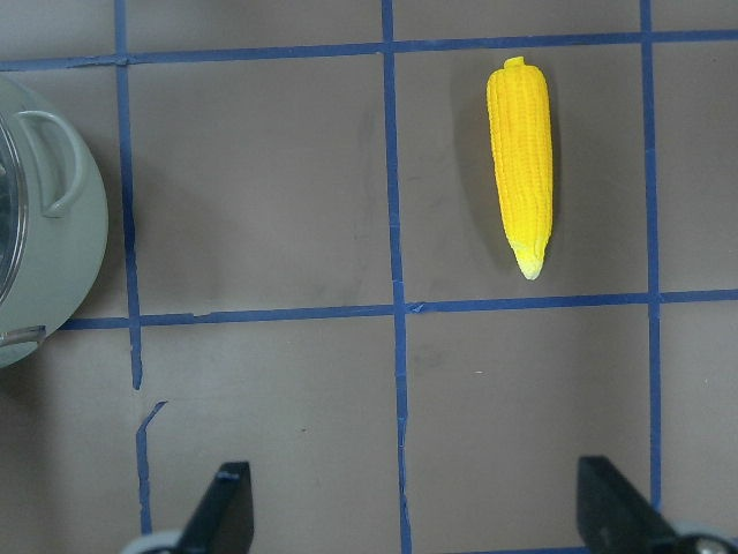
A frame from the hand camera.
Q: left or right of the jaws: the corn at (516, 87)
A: right
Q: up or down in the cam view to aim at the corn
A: up
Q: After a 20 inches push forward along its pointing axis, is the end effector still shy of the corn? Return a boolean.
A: false
